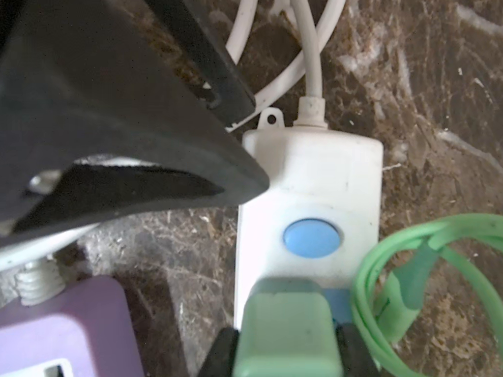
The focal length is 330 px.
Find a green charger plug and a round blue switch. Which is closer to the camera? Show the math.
Green charger plug: at (287, 353), depth ≈ 7.4 cm
Round blue switch: at (312, 238), depth ≈ 11.5 cm
Depths: 7.4 < 11.5
Answer: green charger plug
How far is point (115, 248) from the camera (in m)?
0.14
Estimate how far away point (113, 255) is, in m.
0.14
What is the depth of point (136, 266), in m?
0.14
